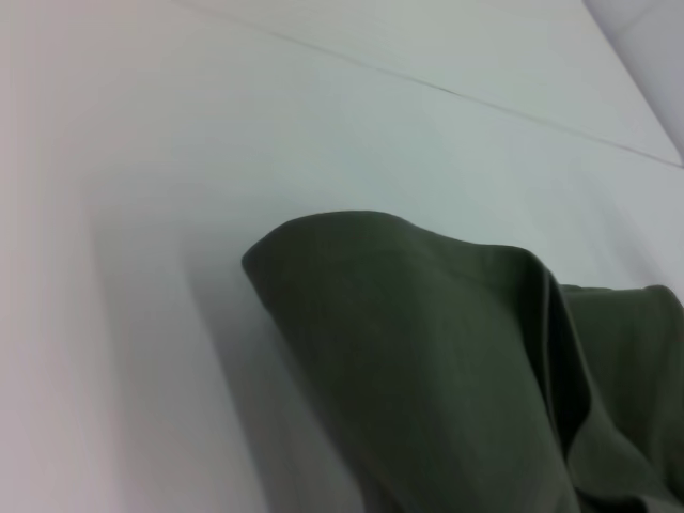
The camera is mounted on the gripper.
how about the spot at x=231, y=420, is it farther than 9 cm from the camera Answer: Yes.
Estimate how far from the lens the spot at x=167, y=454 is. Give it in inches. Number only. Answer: 7.7
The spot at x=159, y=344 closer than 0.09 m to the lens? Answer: No.
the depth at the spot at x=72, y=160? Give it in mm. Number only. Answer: 229
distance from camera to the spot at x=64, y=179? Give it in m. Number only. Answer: 0.223
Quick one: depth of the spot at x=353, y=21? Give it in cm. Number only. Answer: 42.1
